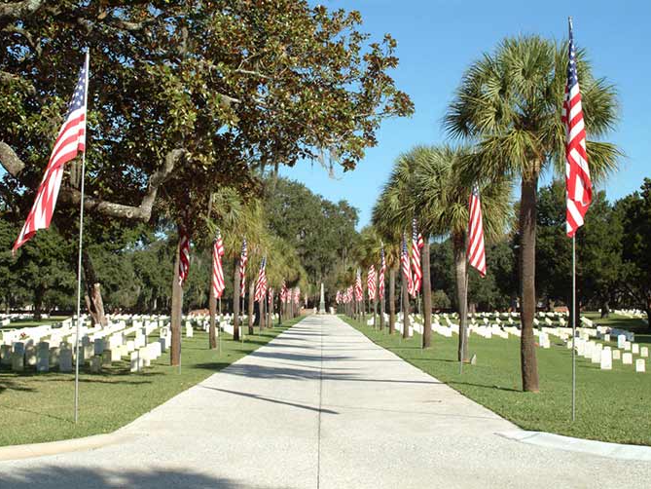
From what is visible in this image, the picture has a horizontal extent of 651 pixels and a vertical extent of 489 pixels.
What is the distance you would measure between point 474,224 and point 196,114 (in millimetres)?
8697

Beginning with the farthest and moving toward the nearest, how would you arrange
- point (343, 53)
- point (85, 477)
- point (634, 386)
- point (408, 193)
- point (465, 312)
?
point (408, 193) → point (465, 312) → point (634, 386) → point (343, 53) → point (85, 477)

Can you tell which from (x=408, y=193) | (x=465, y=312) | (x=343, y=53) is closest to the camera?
(x=343, y=53)

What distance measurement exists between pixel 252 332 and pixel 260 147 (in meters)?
32.9

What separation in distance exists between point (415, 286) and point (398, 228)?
110 inches

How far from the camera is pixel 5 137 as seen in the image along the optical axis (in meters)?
16.3

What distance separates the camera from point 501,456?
363 inches

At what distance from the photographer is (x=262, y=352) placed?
31167mm

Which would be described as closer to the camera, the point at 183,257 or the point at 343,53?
the point at 343,53

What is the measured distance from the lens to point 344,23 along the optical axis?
15.9m

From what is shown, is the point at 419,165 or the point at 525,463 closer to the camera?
the point at 525,463

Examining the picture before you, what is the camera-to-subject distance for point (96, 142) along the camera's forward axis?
16.0 meters

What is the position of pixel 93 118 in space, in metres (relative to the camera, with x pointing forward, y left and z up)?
(14.11, 4.10, 2.23)

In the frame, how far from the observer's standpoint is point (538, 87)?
1615cm

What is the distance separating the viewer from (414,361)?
84.7 ft

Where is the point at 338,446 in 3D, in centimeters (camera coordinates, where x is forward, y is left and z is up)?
(993, -16, -250)

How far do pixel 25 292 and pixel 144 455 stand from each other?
245 feet

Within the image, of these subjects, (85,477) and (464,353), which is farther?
(464,353)

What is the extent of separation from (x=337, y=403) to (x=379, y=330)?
44.8 m

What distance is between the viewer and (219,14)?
14564mm

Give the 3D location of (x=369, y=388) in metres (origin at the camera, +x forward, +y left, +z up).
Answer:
(17.44, -0.95, -3.12)

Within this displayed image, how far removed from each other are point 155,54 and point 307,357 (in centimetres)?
1520

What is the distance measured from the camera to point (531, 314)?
16337mm
